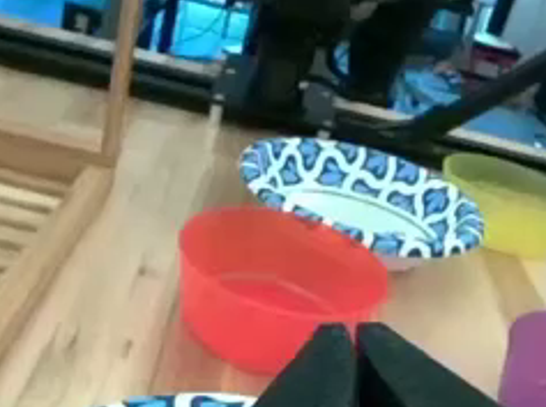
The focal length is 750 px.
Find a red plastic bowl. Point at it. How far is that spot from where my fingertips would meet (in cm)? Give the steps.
Where the fingertips would meet: pixel (352, 359), depth ≈ 11.0 cm
Red plastic bowl: pixel (279, 277), depth ≈ 46.4 cm
Forward = object depth − fingertip depth = 46.4 − 11.0 = 35.4 cm
Right of the fingertips ≈ -1.2 cm
Down from the fingertips ≈ 1.1 cm
Straight-line distance = √(forward² + right² + down²) = √(35.4² + (-1.2)² + 1.1²) = 35.4 cm
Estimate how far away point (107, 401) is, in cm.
34.4
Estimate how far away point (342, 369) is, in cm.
8.7
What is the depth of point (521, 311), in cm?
54.0
